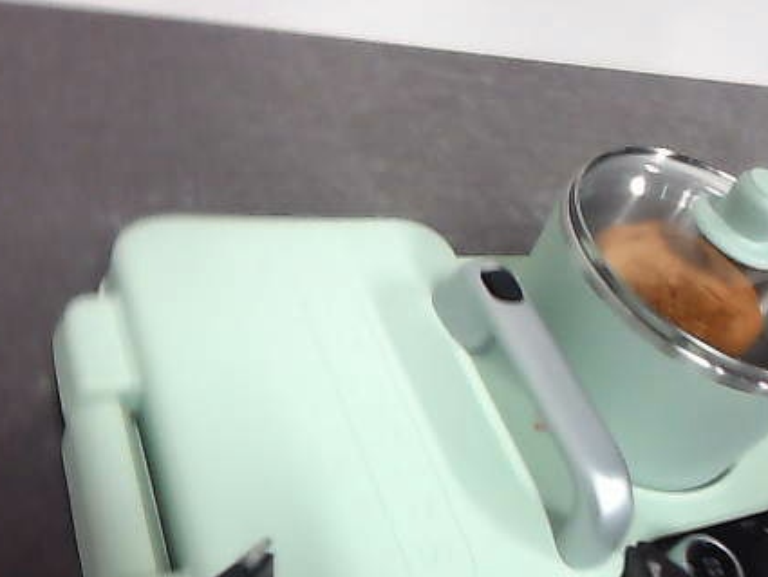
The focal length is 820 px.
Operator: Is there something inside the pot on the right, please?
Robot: Yes, there is.
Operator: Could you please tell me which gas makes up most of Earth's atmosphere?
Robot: Nitrogen makes up most of Earth's atmosphere.
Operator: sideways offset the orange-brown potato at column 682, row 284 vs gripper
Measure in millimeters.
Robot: Right by 110 mm
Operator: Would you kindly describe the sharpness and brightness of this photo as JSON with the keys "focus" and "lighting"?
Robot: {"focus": "slightly blurry", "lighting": "bright"}
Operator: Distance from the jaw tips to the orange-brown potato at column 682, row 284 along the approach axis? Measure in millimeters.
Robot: 281 mm
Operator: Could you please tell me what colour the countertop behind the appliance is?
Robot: The countertop is dark grey.
